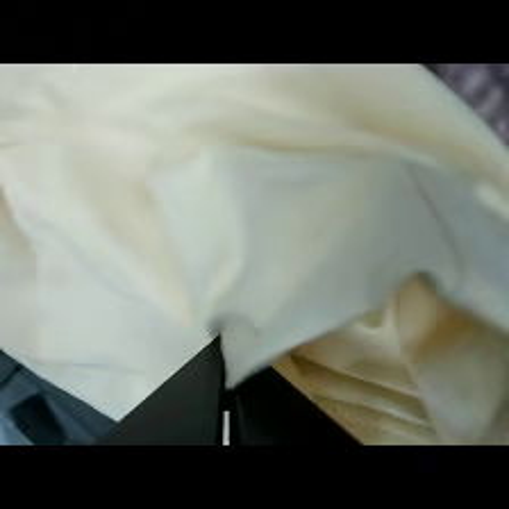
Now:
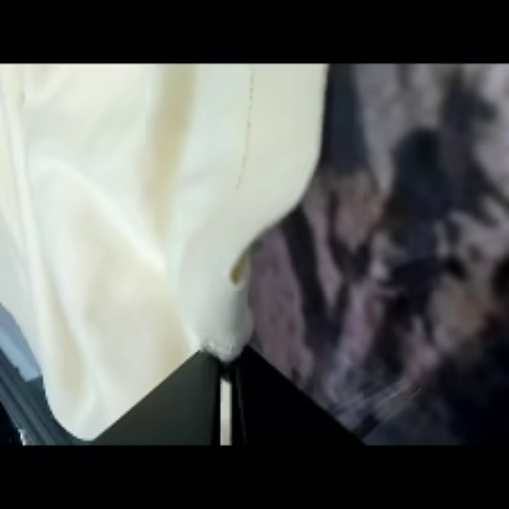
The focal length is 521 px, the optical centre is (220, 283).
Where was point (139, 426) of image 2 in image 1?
on the gripper
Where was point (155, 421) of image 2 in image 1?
on the gripper
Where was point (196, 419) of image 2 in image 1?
on the gripper
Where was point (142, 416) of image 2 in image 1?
on the gripper
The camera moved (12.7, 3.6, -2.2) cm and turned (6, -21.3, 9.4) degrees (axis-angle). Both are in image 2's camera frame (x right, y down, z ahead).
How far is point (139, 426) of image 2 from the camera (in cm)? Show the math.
Match in image 1: it moves with the camera, so can't triangulate
Estimated depth ≈ 12.7 cm
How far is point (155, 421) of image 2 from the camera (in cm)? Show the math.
Match in image 1: it moves with the camera, so can't triangulate
Estimated depth ≈ 13.0 cm
